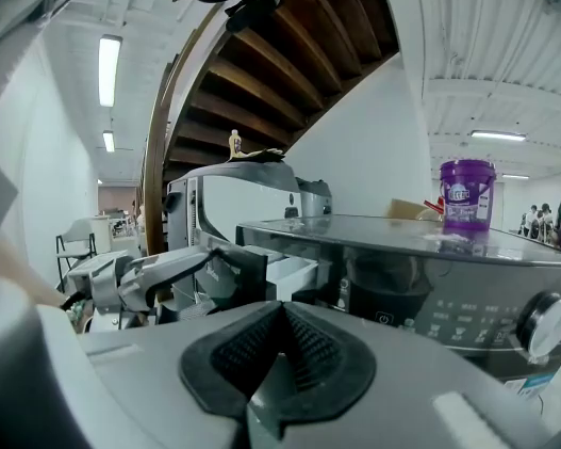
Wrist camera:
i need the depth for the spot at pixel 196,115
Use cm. 107.4 centimeters
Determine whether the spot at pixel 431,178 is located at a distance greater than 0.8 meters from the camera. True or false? True
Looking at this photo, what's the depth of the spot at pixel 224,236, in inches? 22.9 inches
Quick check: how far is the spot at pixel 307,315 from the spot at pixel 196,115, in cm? 152.5 centimeters
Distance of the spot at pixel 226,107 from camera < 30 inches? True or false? False
